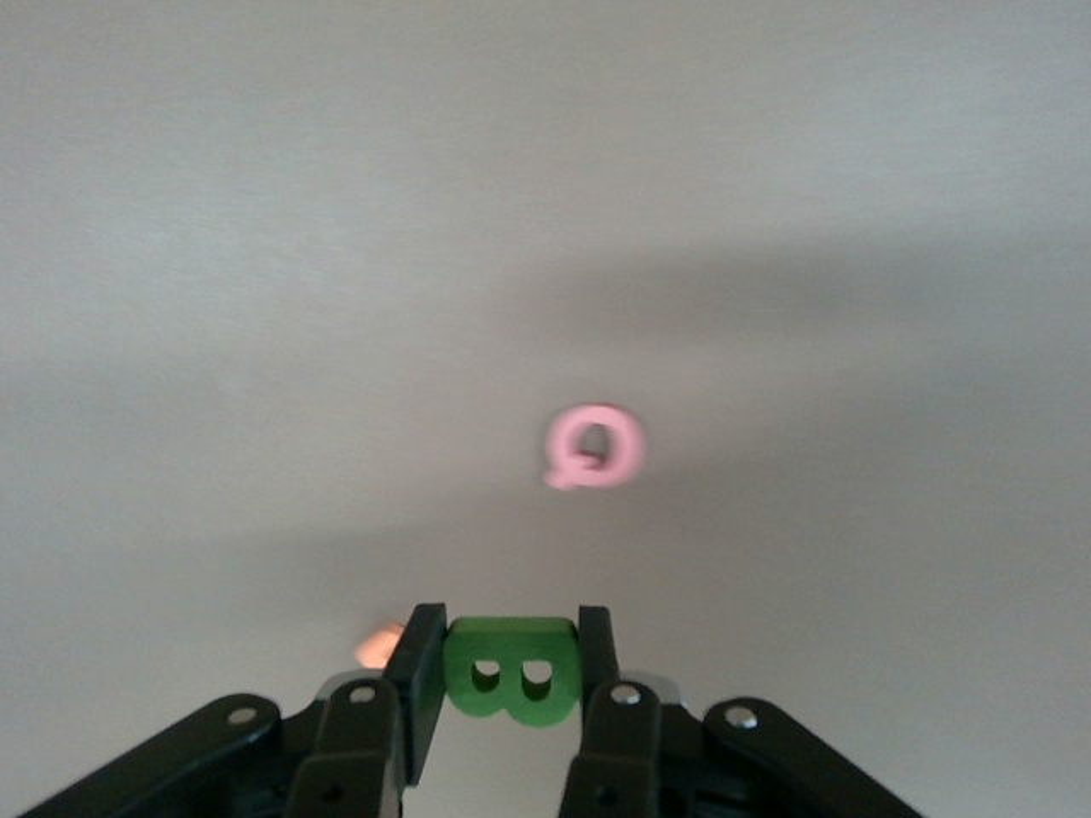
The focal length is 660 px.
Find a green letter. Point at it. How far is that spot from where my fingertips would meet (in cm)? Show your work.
Where the fingertips would meet: pixel (509, 666), depth ~ 16.4 cm
Green letter: pixel (508, 670), depth ~ 14.9 cm
Ahead = object depth - fingertip depth = 14.9 - 16.4 = -1.5 cm
Right of the fingertips ~ 0.1 cm
Down from the fingertips ~ -0.5 cm
Straight-line distance = sqrt(ahead**2 + right**2 + down**2) = sqrt((-1.5)**2 + 0.1**2 + (-0.5)**2) = 1.6 cm
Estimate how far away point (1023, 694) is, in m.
0.284
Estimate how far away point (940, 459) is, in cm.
25.9
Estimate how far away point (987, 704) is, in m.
0.285
